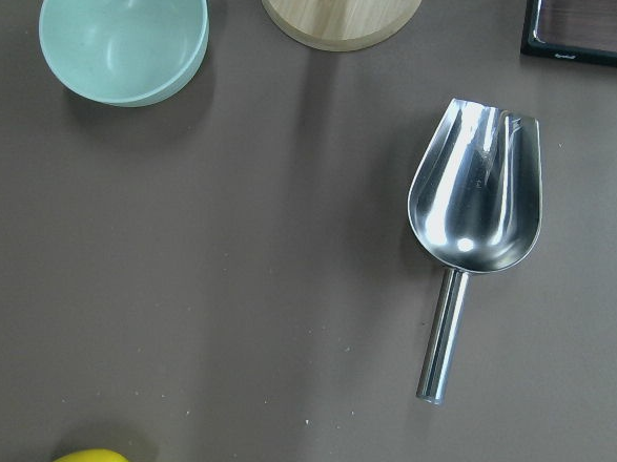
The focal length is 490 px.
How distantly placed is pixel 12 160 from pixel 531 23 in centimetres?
46.2

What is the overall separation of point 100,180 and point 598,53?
1.405ft

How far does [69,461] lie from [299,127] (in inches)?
12.38

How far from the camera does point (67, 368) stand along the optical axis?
1.342 ft

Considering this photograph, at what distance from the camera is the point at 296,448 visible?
1.273ft

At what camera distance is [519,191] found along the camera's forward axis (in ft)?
1.207

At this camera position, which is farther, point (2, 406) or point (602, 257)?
point (2, 406)

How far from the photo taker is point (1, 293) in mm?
420

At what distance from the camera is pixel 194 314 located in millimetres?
405

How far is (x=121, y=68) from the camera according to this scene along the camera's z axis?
16.72 inches

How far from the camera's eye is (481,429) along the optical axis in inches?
14.90

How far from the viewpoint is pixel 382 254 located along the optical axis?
0.398 metres

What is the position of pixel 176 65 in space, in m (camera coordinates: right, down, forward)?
(-0.114, -0.143, 0.420)

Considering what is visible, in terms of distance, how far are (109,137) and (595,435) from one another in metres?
0.465

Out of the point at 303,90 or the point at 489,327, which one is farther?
the point at 303,90

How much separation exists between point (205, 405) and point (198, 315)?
2.86 inches

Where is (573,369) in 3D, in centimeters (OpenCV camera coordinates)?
(20.7, 10.8, 37.7)

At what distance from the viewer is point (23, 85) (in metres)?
0.439

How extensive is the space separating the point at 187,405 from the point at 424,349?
0.646 ft

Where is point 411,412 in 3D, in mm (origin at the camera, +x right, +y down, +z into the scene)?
(81, 143, 384)
